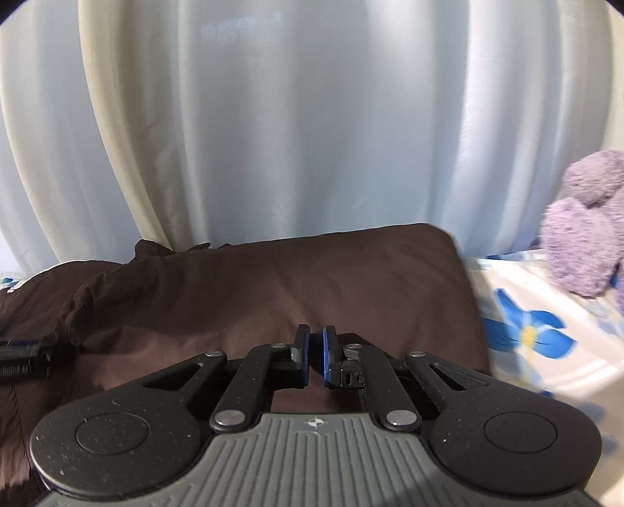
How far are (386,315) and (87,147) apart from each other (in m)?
0.445

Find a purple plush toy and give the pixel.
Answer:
(585,234)

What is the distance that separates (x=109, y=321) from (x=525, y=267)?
17.16 inches

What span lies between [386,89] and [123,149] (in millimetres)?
313

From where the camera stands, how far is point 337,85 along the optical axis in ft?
0.899

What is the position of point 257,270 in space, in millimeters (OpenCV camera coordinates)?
(-51, 6, 236)

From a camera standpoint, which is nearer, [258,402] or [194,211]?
[258,402]

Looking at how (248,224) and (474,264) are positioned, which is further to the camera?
(248,224)

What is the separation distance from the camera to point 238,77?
0.260 metres

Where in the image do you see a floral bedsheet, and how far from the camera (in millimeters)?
(546,359), 180 millimeters

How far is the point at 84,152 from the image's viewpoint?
0.975ft

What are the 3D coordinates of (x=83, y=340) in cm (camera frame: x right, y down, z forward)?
(-20.9, 6.8, 18.6)

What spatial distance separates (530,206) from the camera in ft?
1.104

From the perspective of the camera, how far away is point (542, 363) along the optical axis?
7.02 inches

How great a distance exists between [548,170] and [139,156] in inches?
21.56

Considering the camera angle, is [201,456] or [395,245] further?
[395,245]

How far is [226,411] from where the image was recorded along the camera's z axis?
56 millimetres

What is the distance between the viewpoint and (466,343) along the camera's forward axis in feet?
0.563

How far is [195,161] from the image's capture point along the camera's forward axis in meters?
0.317
